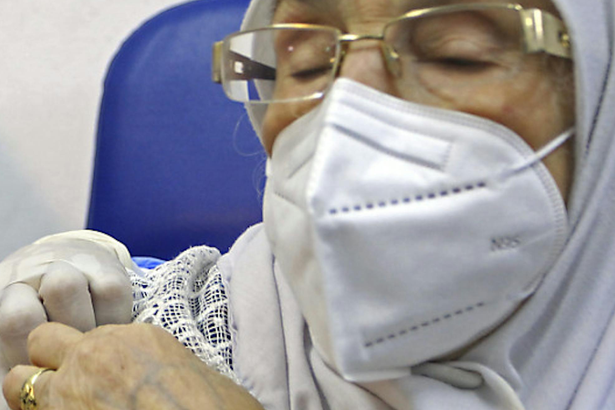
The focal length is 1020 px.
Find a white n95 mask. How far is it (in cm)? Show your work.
Position in the image: (406, 226)
Edge pixels: (263, 214), (564, 241)
Span in pixels = sqrt((564 - 263)**2 + (241 - 214)**2) = 302 px
Real span ~ 10.3 cm
Distance = focal length * real span / span in pixels = 1020 * 10.3 / 302 = 34.8 cm
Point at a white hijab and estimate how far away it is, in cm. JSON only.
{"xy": [606, 275], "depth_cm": 38.0}
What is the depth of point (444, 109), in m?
0.354
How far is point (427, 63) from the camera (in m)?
0.364
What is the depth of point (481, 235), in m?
0.347
